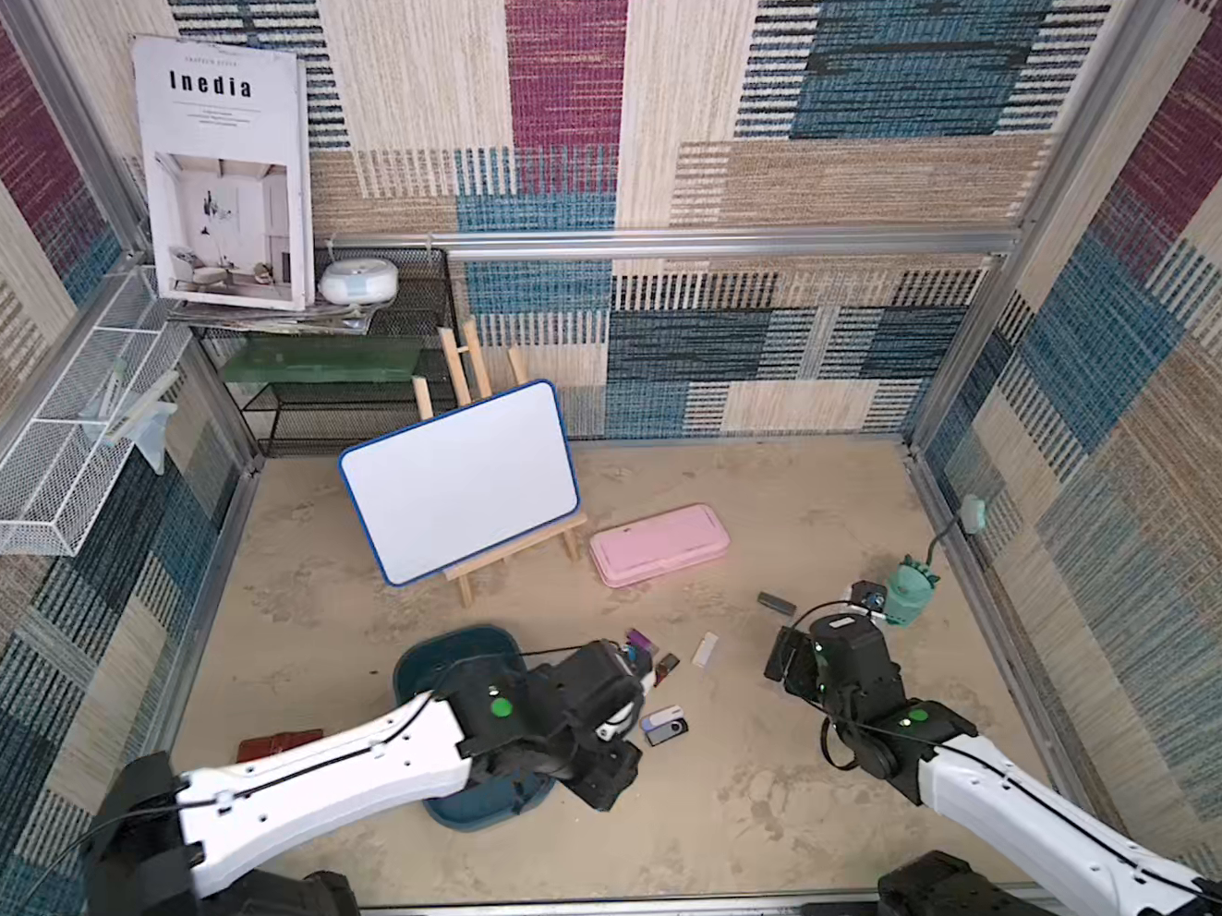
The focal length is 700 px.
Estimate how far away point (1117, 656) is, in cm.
84.1
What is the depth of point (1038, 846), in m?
0.497
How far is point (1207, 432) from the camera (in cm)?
71.1
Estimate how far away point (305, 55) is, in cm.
78.3
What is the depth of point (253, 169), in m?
0.793
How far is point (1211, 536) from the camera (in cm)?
71.2
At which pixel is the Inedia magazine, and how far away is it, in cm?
(229, 126), 77.2 cm
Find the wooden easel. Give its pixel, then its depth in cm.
(461, 346), 87.2 cm
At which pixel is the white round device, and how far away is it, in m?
(353, 280), 0.888 m
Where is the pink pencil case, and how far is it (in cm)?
(664, 542), 107.0 cm
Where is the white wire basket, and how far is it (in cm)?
(43, 496), 71.5 cm
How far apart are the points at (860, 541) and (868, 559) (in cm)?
3.1
